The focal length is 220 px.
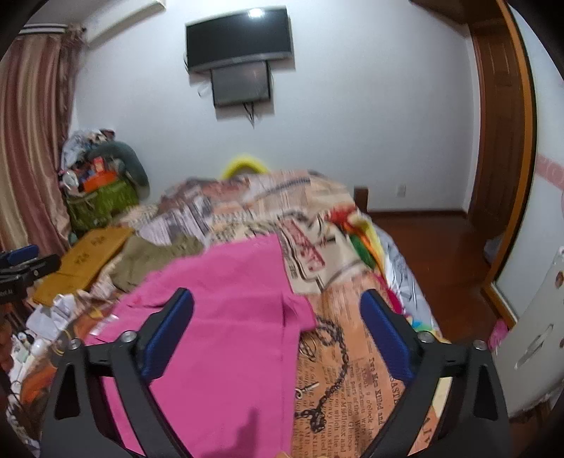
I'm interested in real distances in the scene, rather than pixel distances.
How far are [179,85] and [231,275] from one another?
62.66 inches

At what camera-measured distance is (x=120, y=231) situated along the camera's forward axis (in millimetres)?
797

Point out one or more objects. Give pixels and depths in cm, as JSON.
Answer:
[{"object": "bedspread", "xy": [353, 352], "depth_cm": 27.0}]

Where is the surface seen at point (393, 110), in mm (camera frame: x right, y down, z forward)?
(899, -937, 1286)

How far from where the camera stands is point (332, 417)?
18.5 centimetres

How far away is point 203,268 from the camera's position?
1.319ft

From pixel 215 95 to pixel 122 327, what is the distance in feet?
4.86

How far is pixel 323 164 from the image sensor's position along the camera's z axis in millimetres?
1546

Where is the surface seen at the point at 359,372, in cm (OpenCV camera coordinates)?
(11.4, 19.1, 23.9)

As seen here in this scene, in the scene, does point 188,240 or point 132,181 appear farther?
point 132,181

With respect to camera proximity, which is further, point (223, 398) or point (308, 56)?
point (308, 56)

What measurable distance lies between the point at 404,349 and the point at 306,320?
251 mm

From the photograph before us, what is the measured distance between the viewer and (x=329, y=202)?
62.4 centimetres

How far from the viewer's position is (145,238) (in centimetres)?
65.3

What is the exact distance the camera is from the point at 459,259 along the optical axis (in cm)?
117.0

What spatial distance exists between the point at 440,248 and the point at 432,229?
1.010 ft

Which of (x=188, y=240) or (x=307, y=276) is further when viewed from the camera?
(x=188, y=240)

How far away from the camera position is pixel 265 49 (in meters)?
1.06
